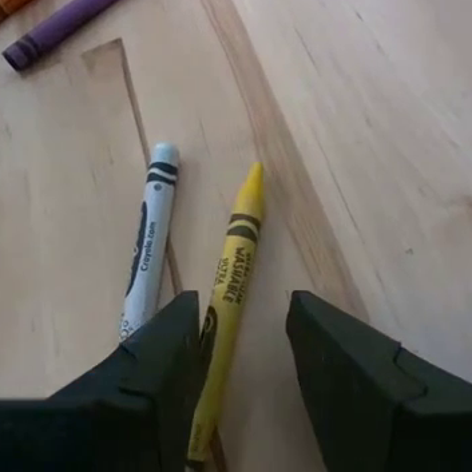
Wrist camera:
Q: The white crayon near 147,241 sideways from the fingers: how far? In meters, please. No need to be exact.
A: 0.03 meters to the left.
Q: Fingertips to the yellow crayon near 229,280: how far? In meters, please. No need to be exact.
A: 0.01 meters.
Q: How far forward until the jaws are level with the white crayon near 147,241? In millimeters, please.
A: 17 millimeters.
